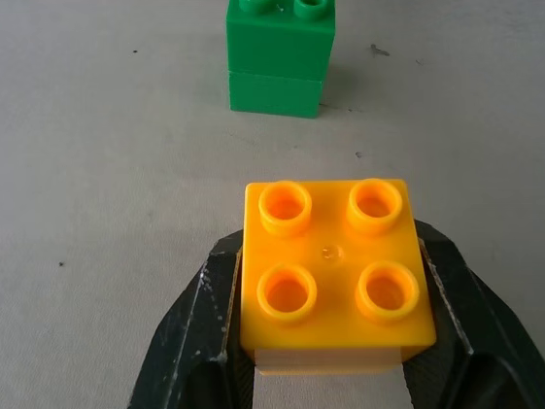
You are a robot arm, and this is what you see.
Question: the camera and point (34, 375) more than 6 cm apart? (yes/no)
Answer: Yes

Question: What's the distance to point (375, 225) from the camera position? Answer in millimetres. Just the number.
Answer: 70

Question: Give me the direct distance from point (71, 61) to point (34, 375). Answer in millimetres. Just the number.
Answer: 109

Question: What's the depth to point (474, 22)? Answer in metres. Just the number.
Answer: 0.168

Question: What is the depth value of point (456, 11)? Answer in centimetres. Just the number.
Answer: 17.1

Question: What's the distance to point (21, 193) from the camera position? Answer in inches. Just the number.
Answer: 4.7

